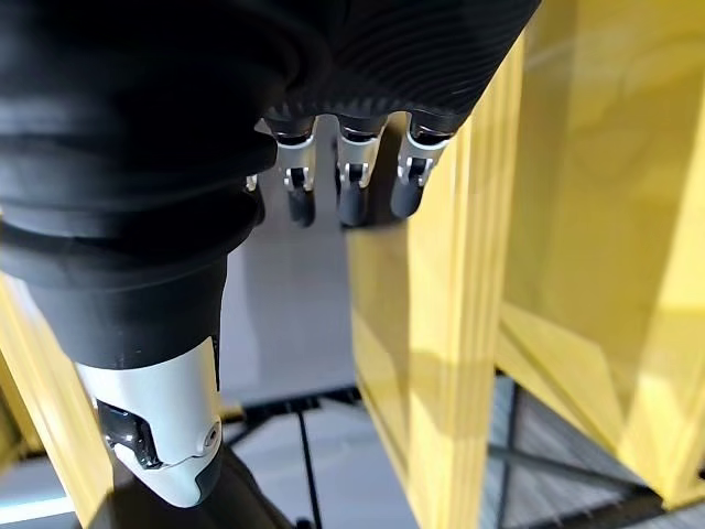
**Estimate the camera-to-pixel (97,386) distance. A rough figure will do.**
Its depth is about 7 centimetres.

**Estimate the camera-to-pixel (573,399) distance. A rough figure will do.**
Its depth is about 47 centimetres.

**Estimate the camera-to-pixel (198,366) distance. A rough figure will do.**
Its depth is about 7 centimetres.

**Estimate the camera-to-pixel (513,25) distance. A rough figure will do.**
Its depth is about 7 centimetres.

